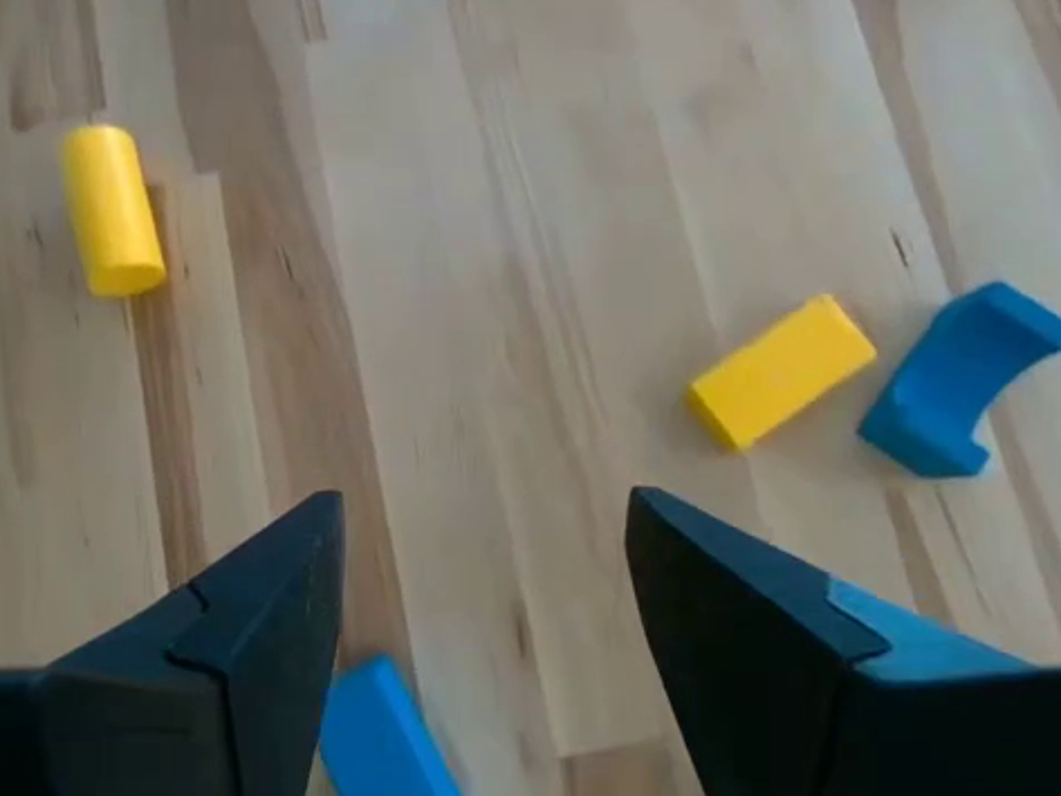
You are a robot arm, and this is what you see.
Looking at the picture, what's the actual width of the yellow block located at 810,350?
It measures about 2.9 cm.
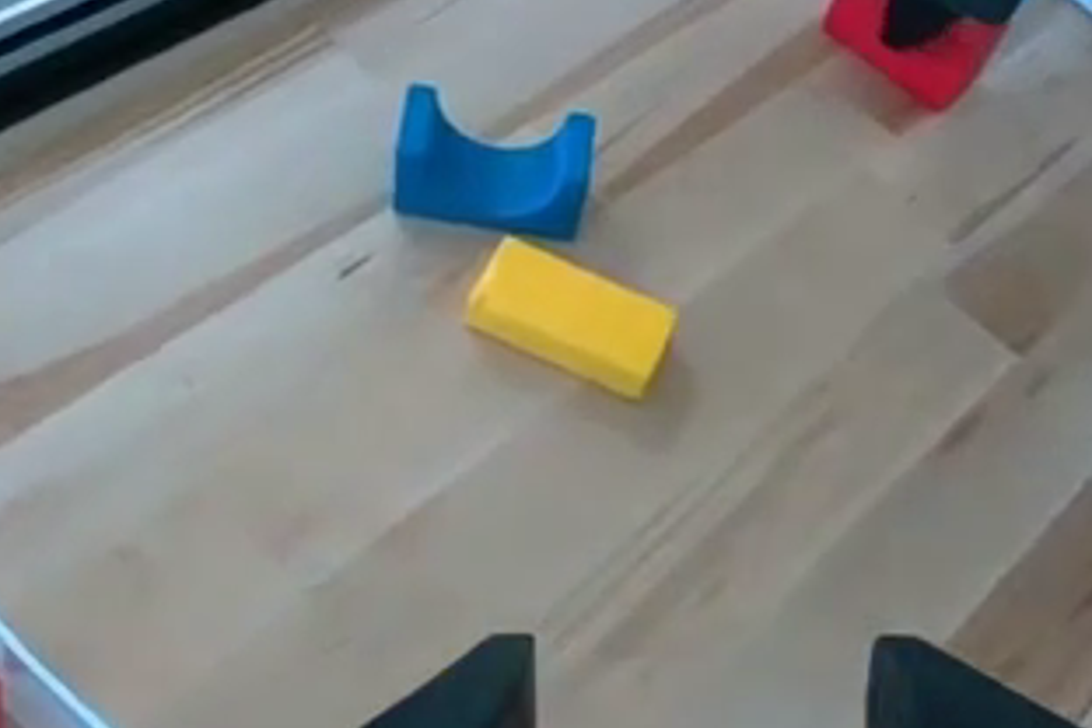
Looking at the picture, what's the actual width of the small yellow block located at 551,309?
It measures about 3.1 cm.
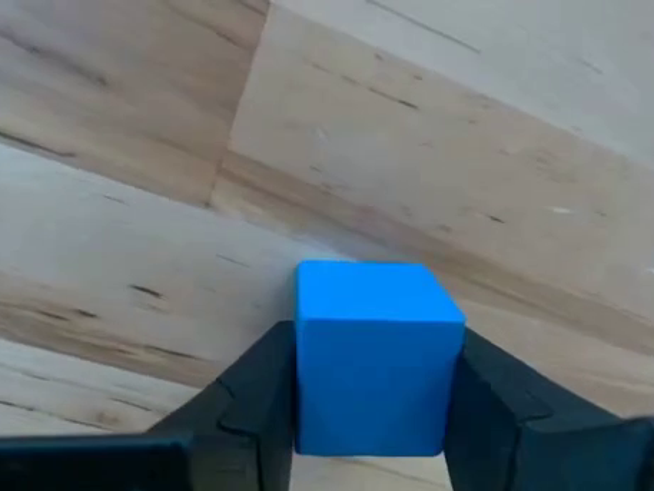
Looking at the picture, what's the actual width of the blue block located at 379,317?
It measures about 2.9 cm.
